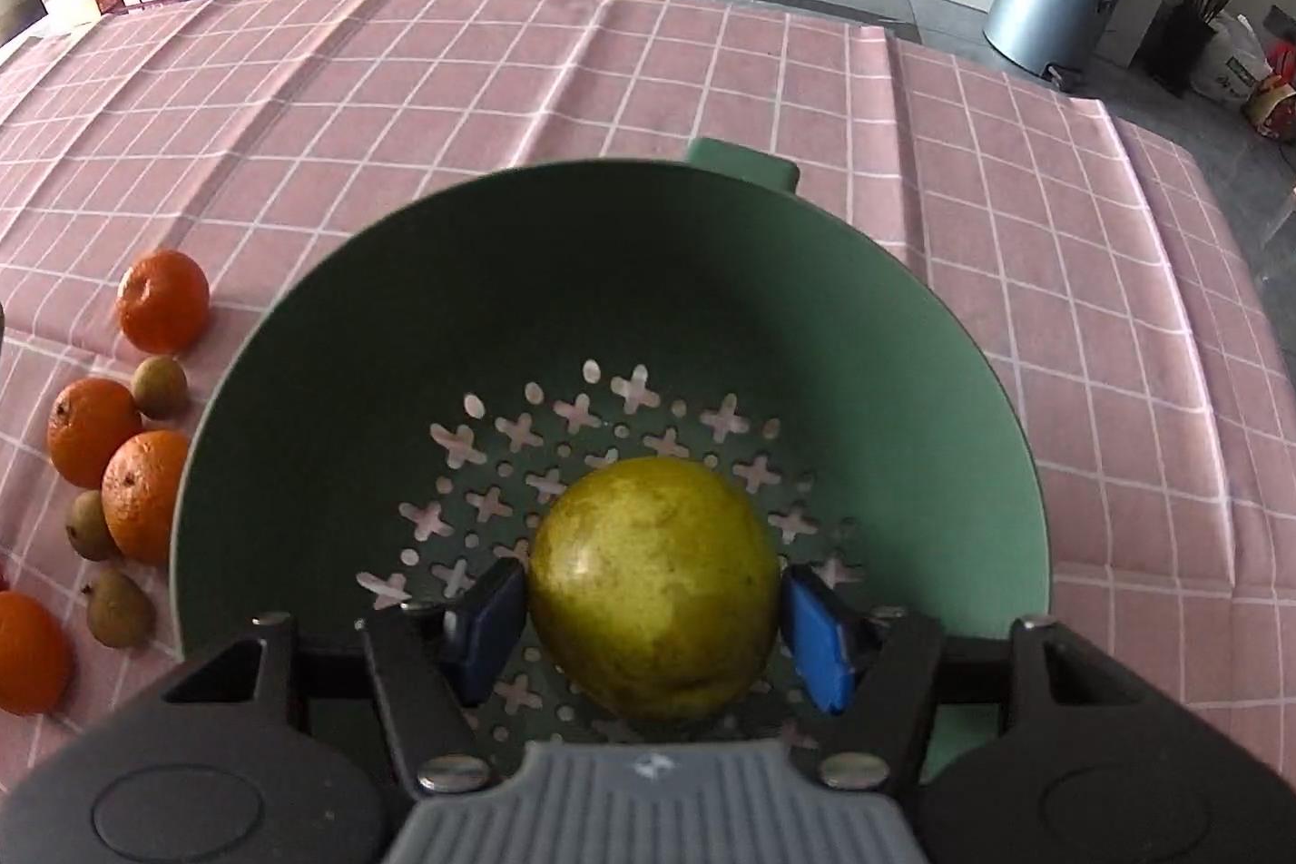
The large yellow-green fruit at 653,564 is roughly 5 centimetres across.
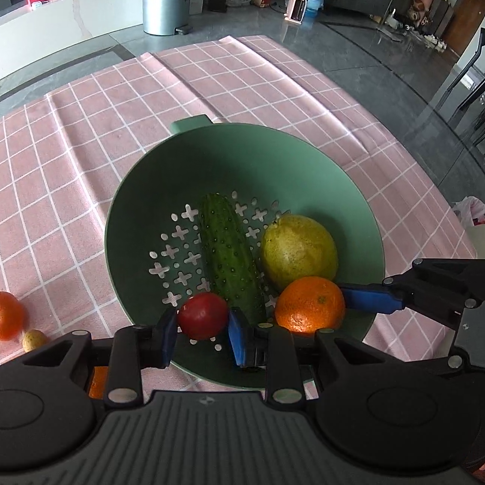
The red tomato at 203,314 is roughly 3 centimetres across.
